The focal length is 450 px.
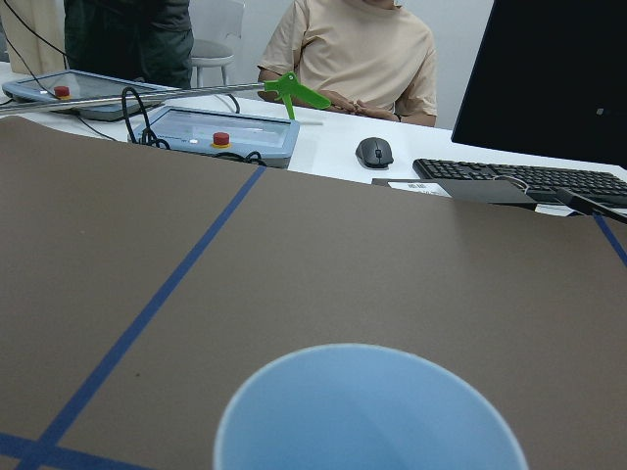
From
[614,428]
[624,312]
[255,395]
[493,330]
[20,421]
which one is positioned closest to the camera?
[255,395]

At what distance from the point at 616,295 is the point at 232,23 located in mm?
2045

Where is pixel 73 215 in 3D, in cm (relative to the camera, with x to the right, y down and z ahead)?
(-22.2, -1.6, 41.7)

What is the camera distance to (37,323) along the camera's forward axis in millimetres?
296

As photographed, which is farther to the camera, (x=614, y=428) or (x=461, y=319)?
(x=461, y=319)

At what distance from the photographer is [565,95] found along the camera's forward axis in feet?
1.921

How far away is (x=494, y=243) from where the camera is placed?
0.466 metres

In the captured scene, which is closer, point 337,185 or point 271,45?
point 337,185

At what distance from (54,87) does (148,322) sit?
84.5 cm

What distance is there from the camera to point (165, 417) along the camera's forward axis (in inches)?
9.69

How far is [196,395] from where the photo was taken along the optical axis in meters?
0.261

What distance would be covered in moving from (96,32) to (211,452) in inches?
60.99

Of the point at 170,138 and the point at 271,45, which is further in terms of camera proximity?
the point at 271,45

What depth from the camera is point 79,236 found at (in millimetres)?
390

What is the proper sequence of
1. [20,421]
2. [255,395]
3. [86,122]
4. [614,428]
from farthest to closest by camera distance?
[86,122], [614,428], [20,421], [255,395]

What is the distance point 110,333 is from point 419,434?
20.8 centimetres

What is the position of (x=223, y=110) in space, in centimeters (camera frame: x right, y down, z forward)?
(-20.9, -28.7, 105.3)

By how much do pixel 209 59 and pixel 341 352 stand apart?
2015mm

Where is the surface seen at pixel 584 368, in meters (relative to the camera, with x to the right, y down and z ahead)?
(0.191, 0.096, 0.318)

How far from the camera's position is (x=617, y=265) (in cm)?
45.4

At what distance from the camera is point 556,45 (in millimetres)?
556

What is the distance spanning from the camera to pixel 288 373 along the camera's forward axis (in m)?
0.188

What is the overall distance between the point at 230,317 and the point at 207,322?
17 mm
